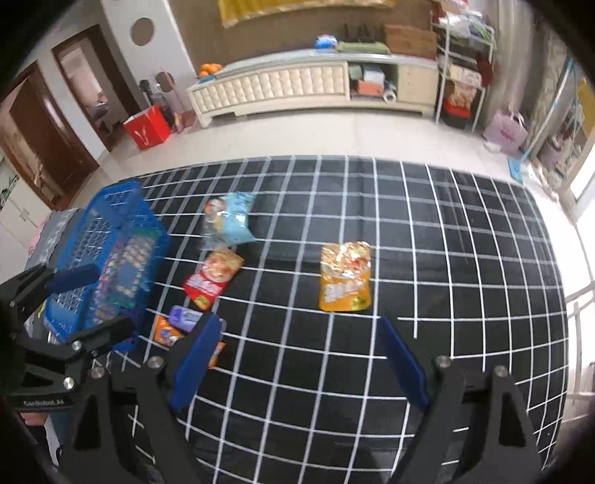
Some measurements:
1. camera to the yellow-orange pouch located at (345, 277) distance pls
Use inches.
11.0 in
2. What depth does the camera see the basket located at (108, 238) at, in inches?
8.4 in
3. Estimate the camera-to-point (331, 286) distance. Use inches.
10.9 in
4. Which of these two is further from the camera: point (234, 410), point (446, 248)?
point (446, 248)
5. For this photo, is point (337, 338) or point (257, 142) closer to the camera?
point (337, 338)
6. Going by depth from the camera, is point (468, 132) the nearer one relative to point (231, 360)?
no
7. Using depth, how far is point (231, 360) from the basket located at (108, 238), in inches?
8.7 in
